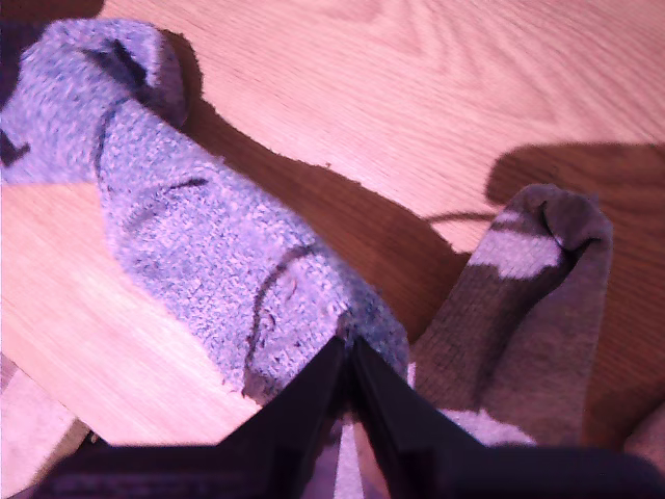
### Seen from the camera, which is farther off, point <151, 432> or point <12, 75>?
Point <151, 432>

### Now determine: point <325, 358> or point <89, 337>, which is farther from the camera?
Point <89, 337>

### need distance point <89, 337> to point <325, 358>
About 0.205 m

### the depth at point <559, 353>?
About 0.177 m

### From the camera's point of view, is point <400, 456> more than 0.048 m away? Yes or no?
Yes

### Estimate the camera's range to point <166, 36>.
About 0.257 m

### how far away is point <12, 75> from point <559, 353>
About 0.269 m

